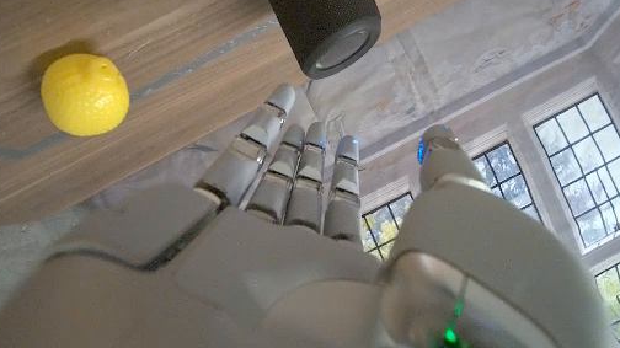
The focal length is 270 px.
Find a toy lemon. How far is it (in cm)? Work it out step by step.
Position in the image: (85, 94)
Edge pixels: (84, 52), (84, 135)
Span in the image = 135 - 52 = 83 px
Physical span ≈ 6.5 cm
Depth = focal length × physical span / span in the image = 270 × 6.5 / 83 = 21.1 cm
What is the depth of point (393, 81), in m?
0.585
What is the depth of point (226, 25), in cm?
29.0
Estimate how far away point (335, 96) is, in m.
0.583
